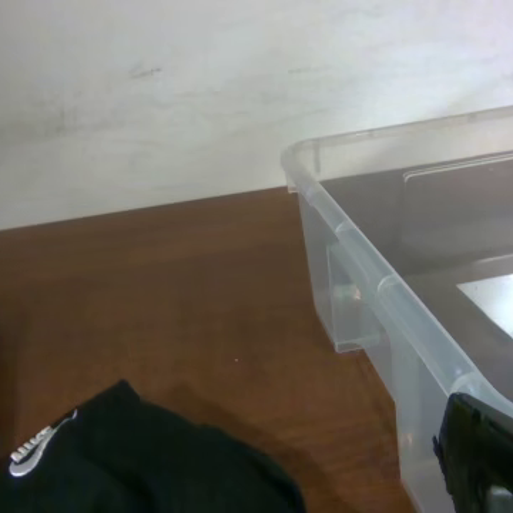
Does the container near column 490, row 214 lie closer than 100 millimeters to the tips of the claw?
No
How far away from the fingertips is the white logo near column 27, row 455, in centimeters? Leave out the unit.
18.2
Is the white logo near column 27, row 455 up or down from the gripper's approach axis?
down
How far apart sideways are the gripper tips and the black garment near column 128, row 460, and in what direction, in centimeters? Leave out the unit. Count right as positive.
-4.7
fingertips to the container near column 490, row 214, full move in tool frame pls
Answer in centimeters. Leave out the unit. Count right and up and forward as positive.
[22.4, -6.3, 28.8]
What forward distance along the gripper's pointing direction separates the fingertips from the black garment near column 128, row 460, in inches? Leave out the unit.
3.8
